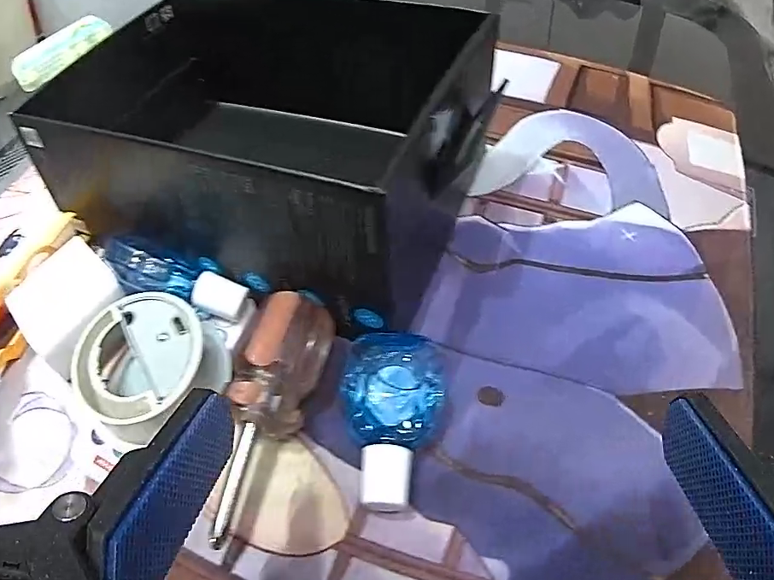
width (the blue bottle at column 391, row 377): 28 mm
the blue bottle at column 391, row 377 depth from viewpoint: 156 mm
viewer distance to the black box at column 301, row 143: 253 mm
